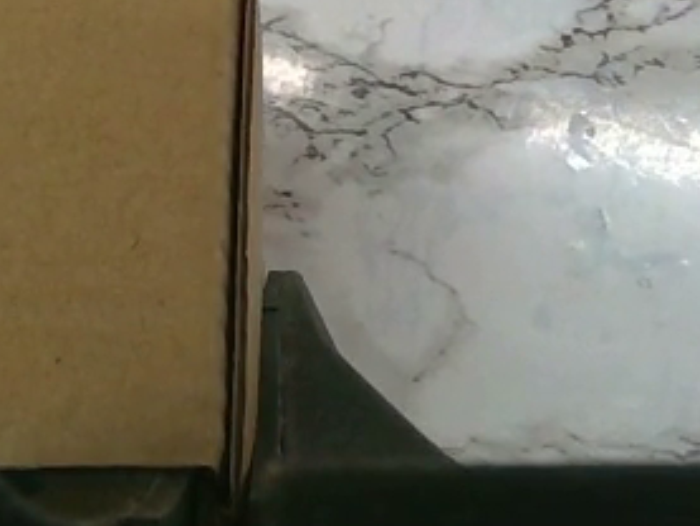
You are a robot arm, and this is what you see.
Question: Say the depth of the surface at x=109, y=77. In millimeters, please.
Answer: 96

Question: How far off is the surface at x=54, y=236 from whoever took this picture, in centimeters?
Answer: 8.7

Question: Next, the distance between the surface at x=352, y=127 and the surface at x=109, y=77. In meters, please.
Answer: 0.121

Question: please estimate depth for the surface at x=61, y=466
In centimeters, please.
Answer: 7.9

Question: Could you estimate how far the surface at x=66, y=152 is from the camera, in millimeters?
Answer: 91

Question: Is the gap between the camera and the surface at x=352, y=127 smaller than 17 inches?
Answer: yes

